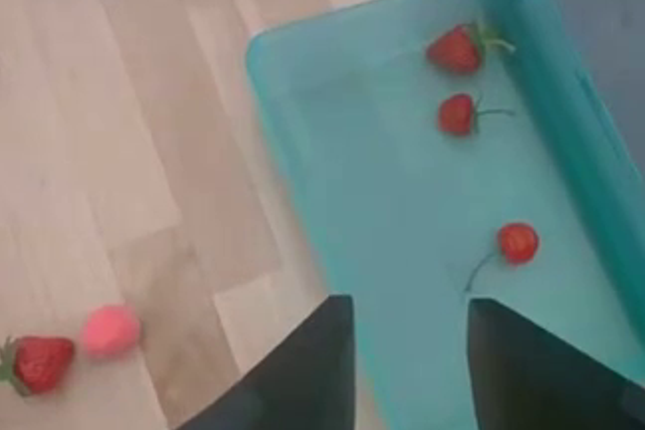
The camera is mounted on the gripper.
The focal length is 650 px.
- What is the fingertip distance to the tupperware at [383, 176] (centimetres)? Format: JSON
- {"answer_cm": 30.9}
